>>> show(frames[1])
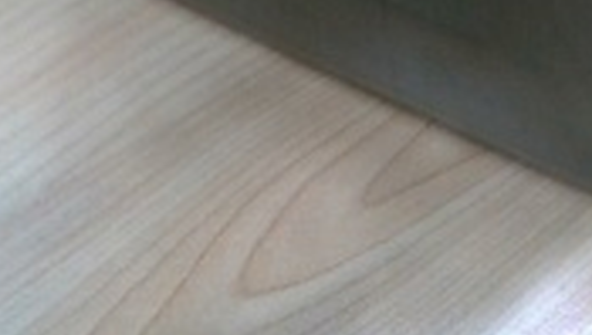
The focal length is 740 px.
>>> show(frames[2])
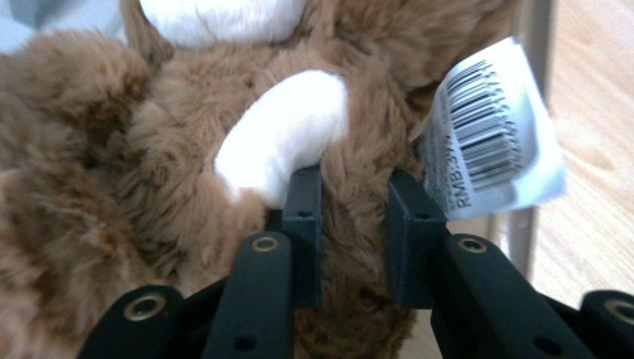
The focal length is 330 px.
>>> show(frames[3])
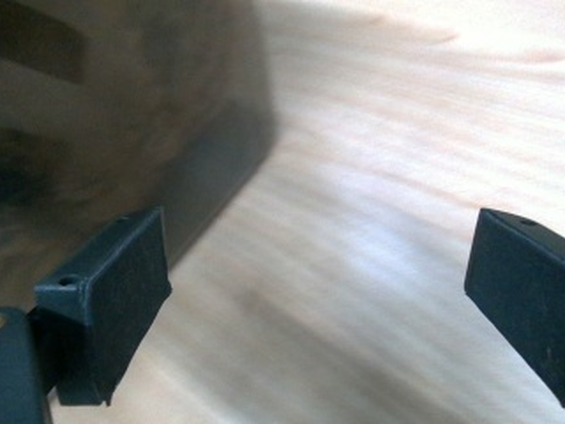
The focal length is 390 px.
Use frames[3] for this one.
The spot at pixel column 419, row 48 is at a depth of 0.20 m.
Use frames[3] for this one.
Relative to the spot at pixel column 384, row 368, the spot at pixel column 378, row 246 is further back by 0.02 m.
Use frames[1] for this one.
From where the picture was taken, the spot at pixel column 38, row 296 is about 0.16 m away.
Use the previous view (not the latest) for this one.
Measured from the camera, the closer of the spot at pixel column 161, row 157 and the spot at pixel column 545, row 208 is the spot at pixel column 161, row 157.
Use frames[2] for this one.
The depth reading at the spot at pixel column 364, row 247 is 0.09 m.
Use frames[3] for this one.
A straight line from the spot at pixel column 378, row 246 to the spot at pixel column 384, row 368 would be 0.04 m long.
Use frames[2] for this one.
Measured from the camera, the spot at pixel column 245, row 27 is 0.09 m away.
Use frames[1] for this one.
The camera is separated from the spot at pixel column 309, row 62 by 0.20 m.
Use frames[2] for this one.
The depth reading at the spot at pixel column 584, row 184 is 0.21 m.
